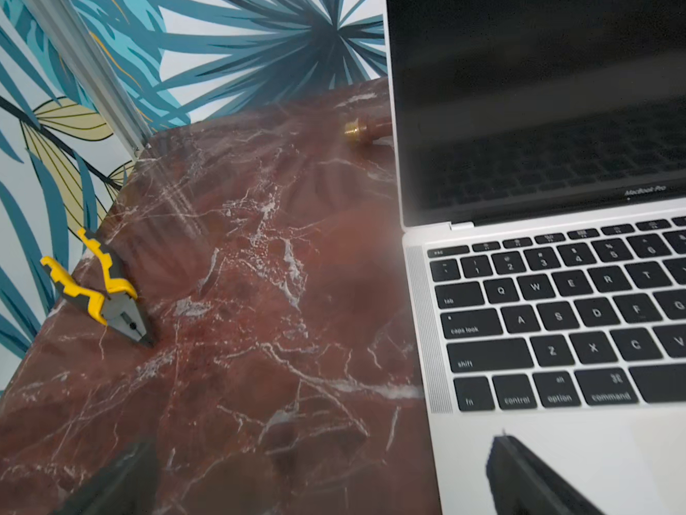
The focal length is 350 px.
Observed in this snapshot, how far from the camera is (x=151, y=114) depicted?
49.5 cm

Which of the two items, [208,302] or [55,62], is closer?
[208,302]

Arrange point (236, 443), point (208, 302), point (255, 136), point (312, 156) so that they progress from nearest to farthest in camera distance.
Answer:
point (236, 443) < point (208, 302) < point (312, 156) < point (255, 136)

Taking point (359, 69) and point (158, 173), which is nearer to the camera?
point (158, 173)

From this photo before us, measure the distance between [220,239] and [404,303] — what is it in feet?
0.570

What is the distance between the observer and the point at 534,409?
0.173 meters

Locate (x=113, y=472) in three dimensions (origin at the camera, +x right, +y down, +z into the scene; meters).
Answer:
(-0.052, 0.045, 0.075)

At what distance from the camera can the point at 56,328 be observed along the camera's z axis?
27.7cm

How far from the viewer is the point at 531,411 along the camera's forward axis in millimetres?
173

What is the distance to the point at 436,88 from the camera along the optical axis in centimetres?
18.6

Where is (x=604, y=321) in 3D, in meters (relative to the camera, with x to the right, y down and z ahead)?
(0.137, 0.032, 0.192)

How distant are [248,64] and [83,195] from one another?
0.867 feet

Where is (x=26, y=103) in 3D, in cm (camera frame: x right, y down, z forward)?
(-34.8, -15.9, 35.6)

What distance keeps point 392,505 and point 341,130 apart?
0.319 metres

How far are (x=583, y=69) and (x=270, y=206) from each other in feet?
0.785

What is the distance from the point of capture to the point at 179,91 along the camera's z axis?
471 mm

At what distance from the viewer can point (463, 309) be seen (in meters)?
0.212

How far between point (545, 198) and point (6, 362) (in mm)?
475

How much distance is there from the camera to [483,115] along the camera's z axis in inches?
7.73

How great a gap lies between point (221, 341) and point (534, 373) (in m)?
0.191

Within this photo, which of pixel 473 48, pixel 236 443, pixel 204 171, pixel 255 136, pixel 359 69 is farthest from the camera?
pixel 359 69

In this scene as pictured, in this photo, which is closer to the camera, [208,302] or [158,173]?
[208,302]

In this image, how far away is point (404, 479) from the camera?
0.172 meters
